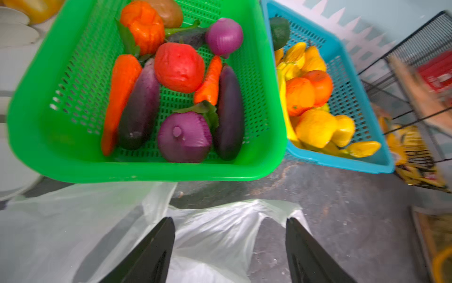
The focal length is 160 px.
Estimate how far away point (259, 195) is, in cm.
28.4
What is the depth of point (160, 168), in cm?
14.5
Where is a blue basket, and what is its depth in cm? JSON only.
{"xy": [349, 102], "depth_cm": 38.0}
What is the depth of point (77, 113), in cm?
17.8
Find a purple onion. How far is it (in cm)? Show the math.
Pixel: (225, 32)
Opposite edges: (210, 49), (238, 24)
Apparent size = sqrt((238 - 210)^2 + (49 - 24)^2) = 38 px
Physical size: about 6.8 cm
Distance = focal length * physical size / apparent size = 160 * 6.8 / 38 = 28.6 cm
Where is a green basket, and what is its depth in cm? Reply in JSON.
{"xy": [60, 100], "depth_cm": 15.7}
